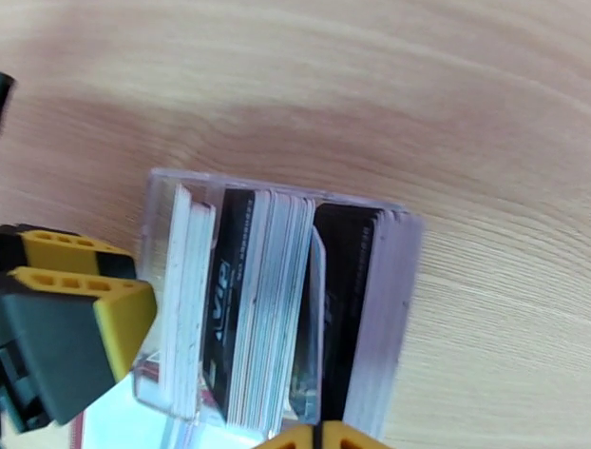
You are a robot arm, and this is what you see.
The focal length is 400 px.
Who is nearer to the camera, the credit cards at (272, 305) or the spot at (257, 182)?
Should be the credit cards at (272, 305).
Report the depth value at the spot at (371, 62). Report lengths in metres.
That's 0.191 m.
The spot at (567, 29) — depth? Report lengths in metres.
I'd estimate 0.181 m.
What's the distance to the spot at (58, 145) from the camera position? Report lengths in metres.
About 0.203 m from the camera.
Give me the direct distance from the credit cards at (272, 305) to the spot at (257, 182). Report lengths in metres.
approx 0.082 m
distance camera the spot at (214, 137)
Report lengths in metres.
About 0.197 m from the camera.
Quick one: depth of the spot at (85, 446)? Report lengths in metres.
Its depth is about 0.200 m.
How far is the spot at (245, 446) from where the picture was taken? Report lengths in metres.
Somewhere near 0.195 m.
